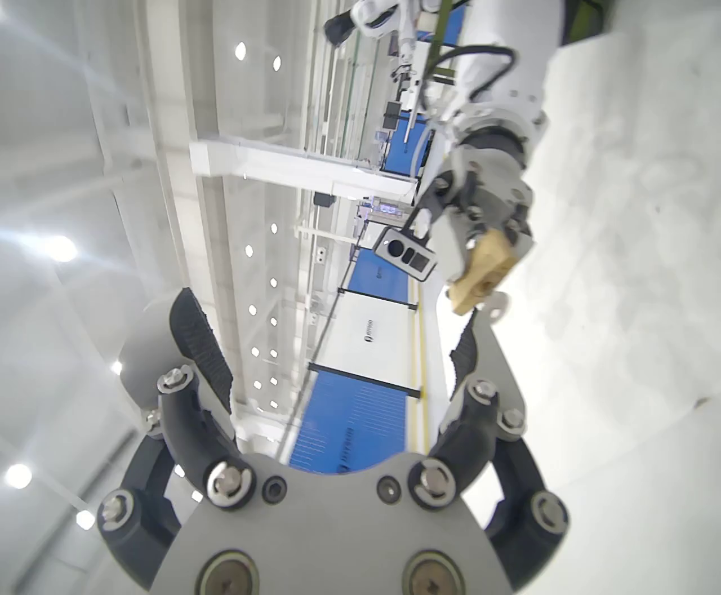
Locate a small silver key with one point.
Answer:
(495, 305)

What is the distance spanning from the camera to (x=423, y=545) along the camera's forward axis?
0.05 m

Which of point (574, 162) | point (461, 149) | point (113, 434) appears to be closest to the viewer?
point (461, 149)

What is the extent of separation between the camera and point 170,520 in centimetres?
6.6

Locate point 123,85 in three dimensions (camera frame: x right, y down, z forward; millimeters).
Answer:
(-2308, -2278, 2606)

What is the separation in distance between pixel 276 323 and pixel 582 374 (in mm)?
6180

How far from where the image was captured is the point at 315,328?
19.376ft

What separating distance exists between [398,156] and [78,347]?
18.498ft

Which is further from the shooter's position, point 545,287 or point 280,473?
point 545,287

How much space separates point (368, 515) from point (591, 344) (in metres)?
0.31

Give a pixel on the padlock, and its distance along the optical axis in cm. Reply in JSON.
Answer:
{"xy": [484, 272], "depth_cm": 14.3}

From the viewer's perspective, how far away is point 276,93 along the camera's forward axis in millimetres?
4468

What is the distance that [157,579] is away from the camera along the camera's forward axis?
43 mm

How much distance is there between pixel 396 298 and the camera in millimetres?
3975

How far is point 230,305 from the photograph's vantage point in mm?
4934

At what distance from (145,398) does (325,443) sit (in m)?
2.44

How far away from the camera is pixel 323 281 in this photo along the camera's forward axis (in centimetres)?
584.2

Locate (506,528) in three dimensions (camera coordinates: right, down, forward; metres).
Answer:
(0.040, 0.055, 0.061)

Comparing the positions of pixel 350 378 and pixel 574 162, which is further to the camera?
pixel 350 378
